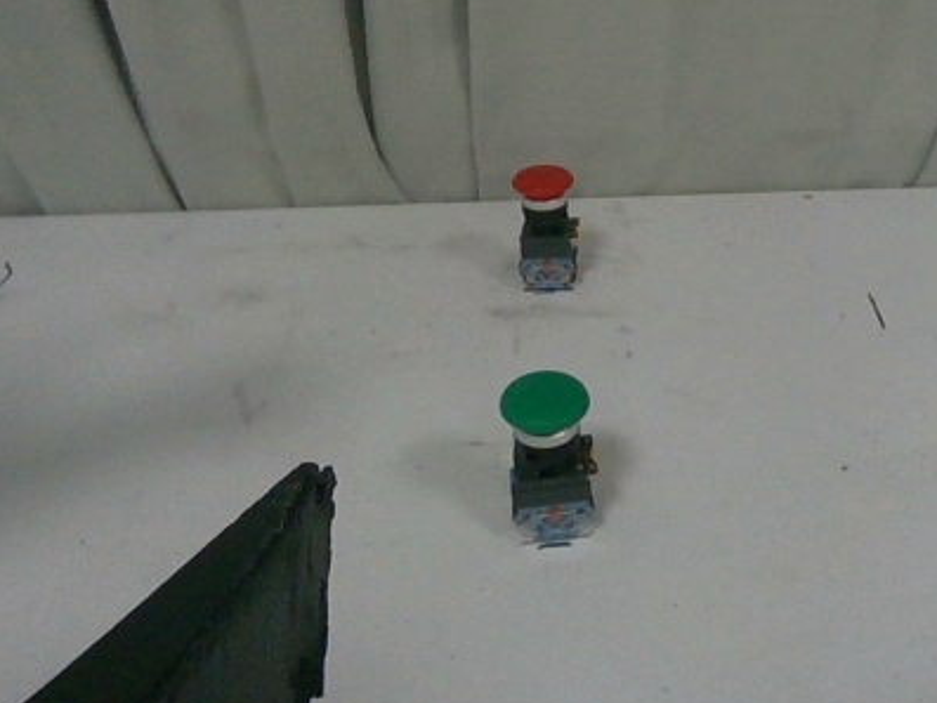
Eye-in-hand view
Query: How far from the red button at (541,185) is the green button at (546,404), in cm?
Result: 21.2 cm
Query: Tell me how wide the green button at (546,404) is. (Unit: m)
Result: 0.036 m
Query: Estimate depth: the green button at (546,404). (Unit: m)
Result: 0.392 m
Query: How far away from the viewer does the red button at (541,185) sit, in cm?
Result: 57.6 cm
